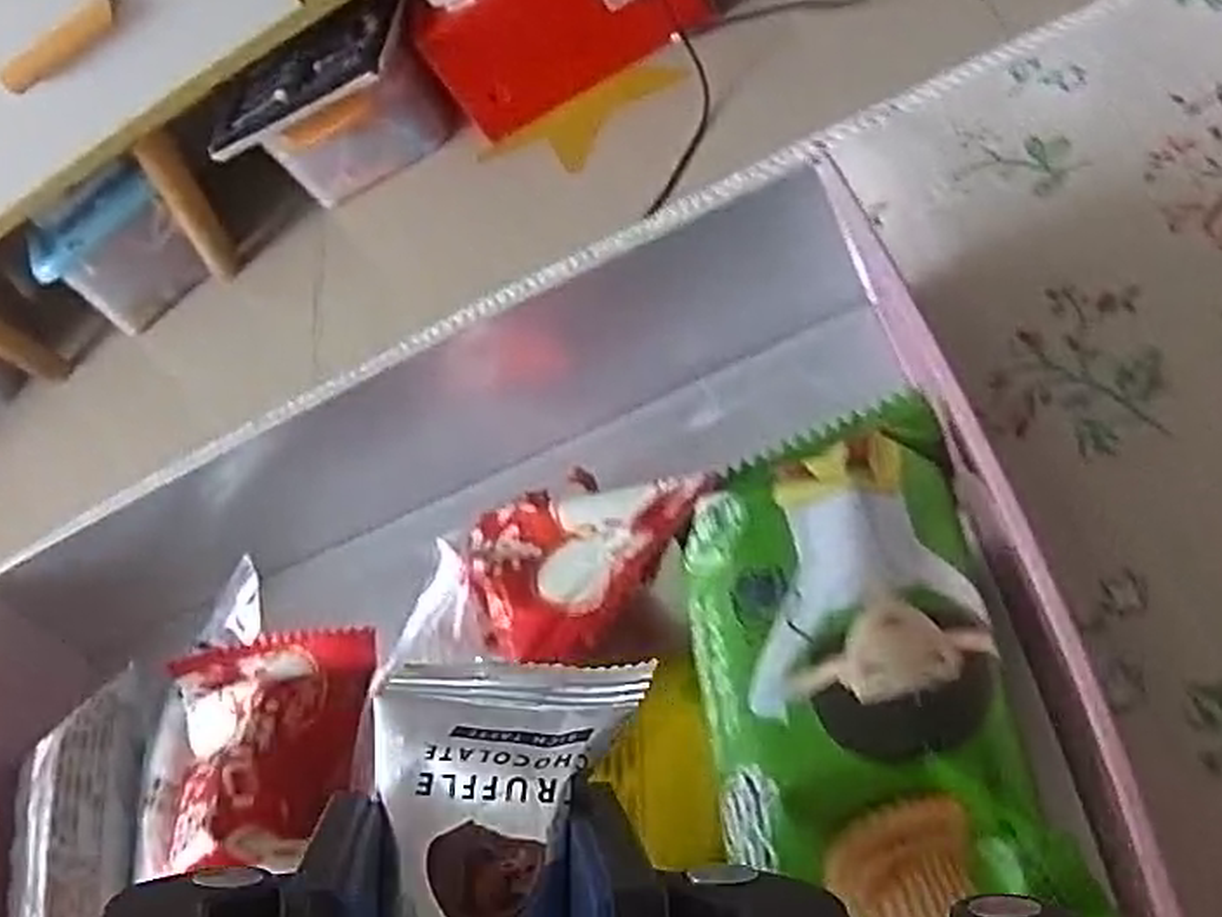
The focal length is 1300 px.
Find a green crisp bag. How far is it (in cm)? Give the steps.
Pixel: (872, 763)
Endpoints: (716, 760), (999, 658)
Apparent size = sqrt((999 - 716)^2 + (760 - 658)^2) = 301 px
Physical size: about 4.6 cm
Distance from the camera = focal length * physical size / apparent size = 1300 * 4.6 / 301 = 19.9 cm
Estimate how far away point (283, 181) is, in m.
1.21
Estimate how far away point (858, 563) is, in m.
0.20
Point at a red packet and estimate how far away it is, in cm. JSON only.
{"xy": [554, 567], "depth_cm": 24.4}
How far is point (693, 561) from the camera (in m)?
0.22
